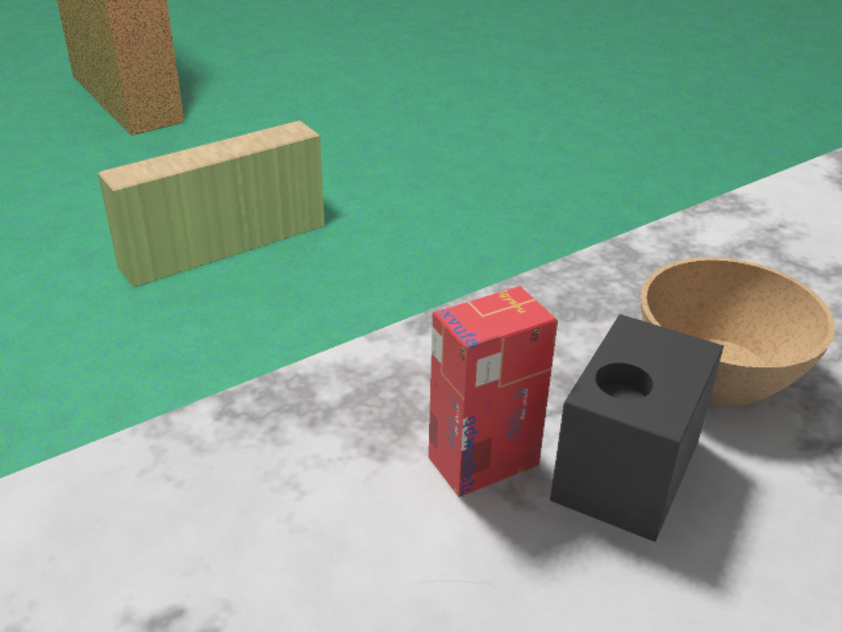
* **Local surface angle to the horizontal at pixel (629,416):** 2°
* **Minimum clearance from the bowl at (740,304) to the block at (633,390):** 1 cm
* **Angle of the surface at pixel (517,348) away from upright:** 0°
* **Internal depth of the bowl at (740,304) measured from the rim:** 4 cm
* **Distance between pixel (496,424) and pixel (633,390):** 6 cm
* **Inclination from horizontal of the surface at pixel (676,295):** 66°
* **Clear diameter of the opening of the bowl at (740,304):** 9 cm
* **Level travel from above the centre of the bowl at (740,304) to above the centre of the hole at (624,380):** 11 cm
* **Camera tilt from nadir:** 54°
